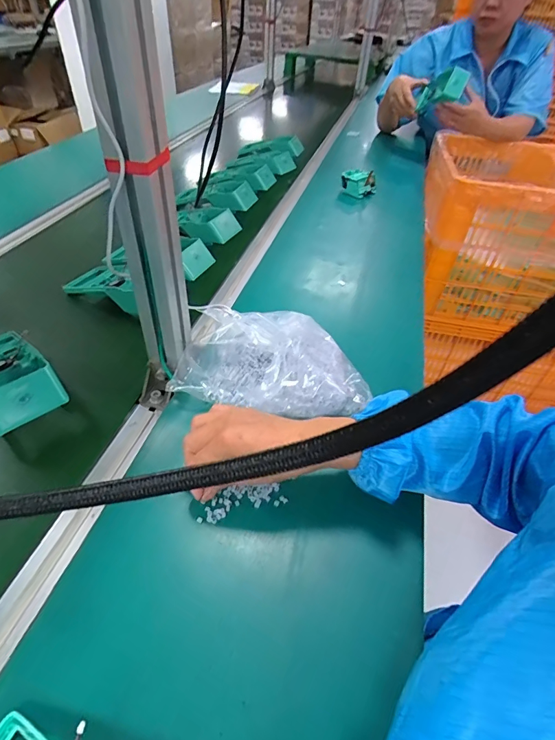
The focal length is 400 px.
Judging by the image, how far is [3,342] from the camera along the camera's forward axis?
1.756ft

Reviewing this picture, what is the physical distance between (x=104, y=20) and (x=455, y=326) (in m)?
1.200

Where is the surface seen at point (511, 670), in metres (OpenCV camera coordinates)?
(0.109, 0.141, 0.188)

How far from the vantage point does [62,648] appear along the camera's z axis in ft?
0.993

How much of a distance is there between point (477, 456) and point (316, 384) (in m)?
0.190

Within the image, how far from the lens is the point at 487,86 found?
1303 millimetres

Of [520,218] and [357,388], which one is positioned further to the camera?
[520,218]

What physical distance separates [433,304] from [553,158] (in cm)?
56.4

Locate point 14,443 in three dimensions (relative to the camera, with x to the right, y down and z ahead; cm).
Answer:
(-29.2, 8.1, 44.6)

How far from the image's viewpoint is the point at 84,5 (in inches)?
10.34

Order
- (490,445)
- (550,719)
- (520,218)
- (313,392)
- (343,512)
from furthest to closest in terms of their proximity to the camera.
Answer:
1. (520,218)
2. (313,392)
3. (343,512)
4. (490,445)
5. (550,719)

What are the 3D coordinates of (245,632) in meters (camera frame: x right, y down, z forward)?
(-0.026, 0.211, 0.324)

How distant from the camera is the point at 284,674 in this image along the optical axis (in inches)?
12.08

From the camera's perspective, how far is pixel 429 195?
1.075m

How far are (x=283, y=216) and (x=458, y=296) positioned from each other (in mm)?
634

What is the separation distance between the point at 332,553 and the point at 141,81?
1.379 feet

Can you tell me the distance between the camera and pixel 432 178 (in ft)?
3.635

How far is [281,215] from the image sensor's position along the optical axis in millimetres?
861

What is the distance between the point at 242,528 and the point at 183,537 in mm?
54

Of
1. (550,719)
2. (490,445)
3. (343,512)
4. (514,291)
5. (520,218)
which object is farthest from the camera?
(514,291)

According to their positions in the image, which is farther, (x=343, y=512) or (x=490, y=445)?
(x=343, y=512)

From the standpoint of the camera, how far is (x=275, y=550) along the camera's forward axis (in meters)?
0.369

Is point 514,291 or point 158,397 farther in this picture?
point 514,291
